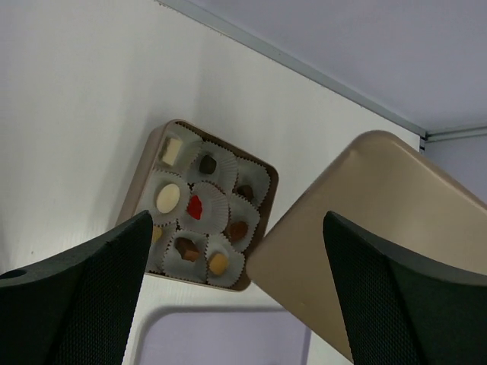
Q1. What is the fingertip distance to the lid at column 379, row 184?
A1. 132 mm

